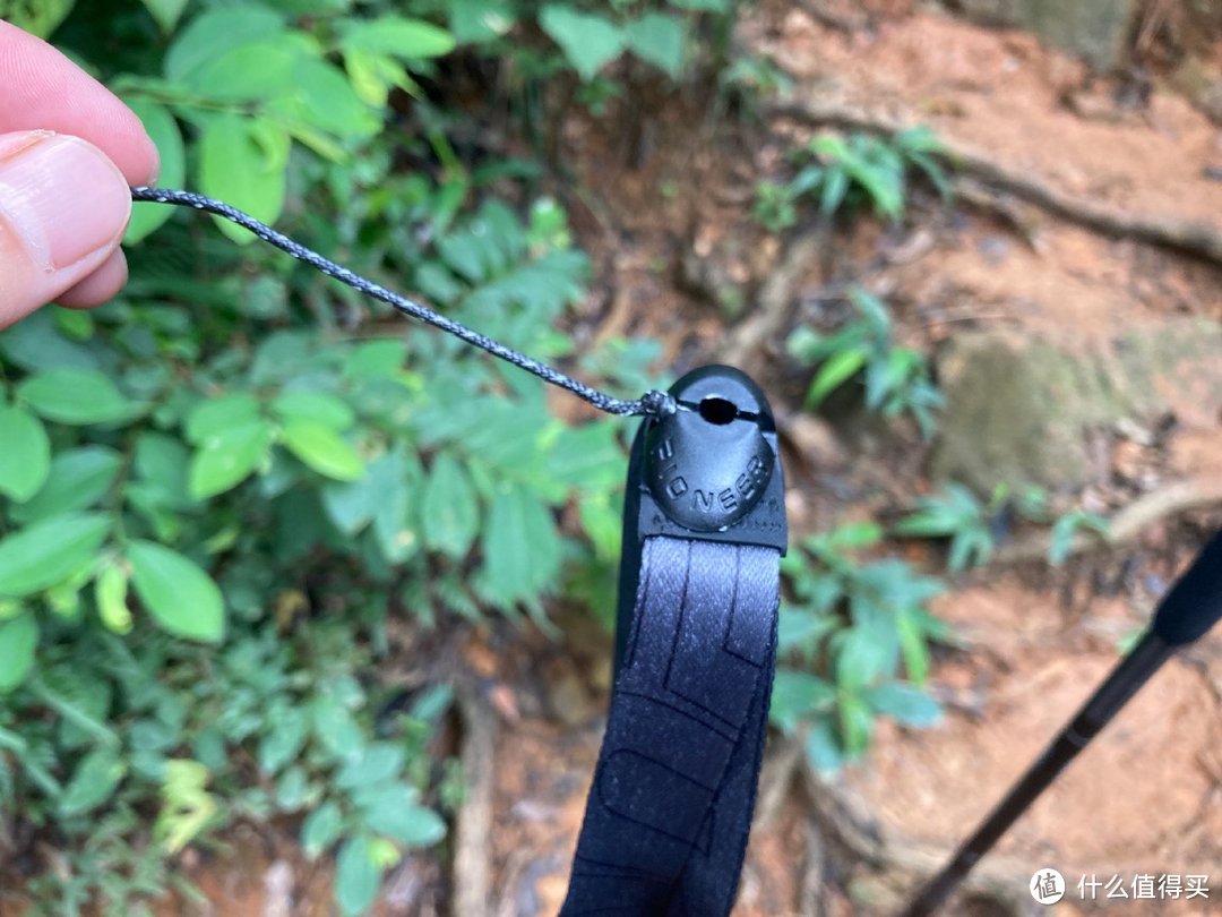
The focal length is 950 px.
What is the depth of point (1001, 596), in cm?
77.9
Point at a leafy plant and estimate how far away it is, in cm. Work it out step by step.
Location: (852, 645)
Edges: (837, 768), (861, 523)
Apparent size = √((861 − 837)² + (768 − 523)²) = 246 px
Real size ≈ 17.0 cm
Distance = focal length × real size ÷ apparent size = 950 × 17.0 ÷ 246 = 65.7 cm
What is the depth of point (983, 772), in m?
0.689
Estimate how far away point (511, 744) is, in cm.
68.8
